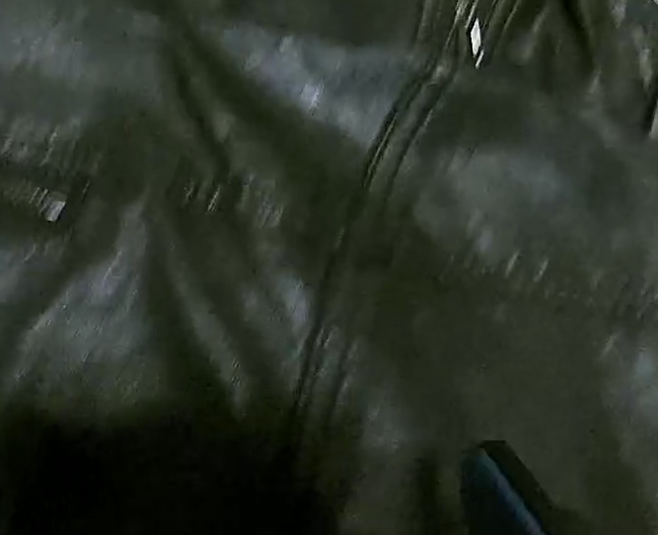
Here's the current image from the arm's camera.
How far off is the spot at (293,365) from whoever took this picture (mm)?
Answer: Its depth is about 140 millimeters.
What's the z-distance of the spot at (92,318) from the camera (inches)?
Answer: Approximately 5.2 inches.
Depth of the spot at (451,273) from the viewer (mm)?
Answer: I'd estimate 154 millimeters.
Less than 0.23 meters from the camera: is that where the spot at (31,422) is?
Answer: Yes.
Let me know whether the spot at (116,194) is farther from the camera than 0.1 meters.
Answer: Yes.
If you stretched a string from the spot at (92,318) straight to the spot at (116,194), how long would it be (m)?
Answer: My estimate is 0.030 meters.
